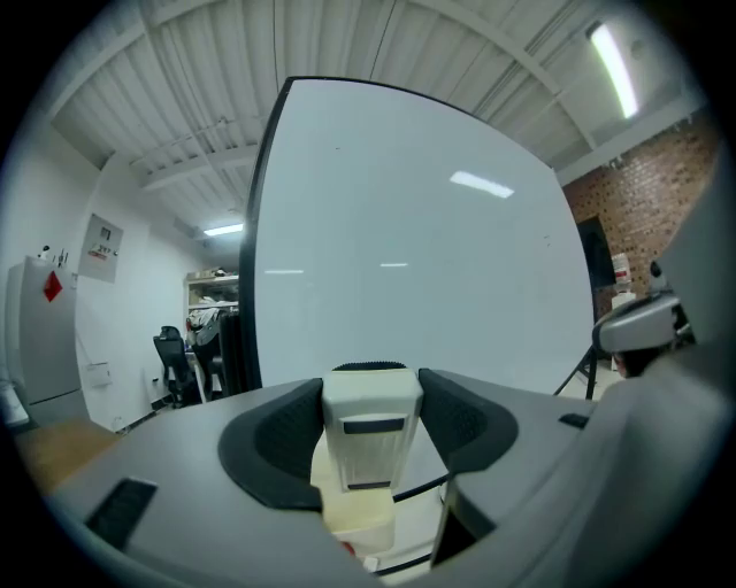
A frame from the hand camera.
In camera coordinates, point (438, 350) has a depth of 206 mm.
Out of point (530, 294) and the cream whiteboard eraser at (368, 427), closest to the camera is the cream whiteboard eraser at (368, 427).
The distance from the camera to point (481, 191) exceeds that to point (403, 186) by 41 mm.
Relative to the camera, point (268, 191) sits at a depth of 182 mm.
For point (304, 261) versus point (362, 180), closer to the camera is point (304, 261).
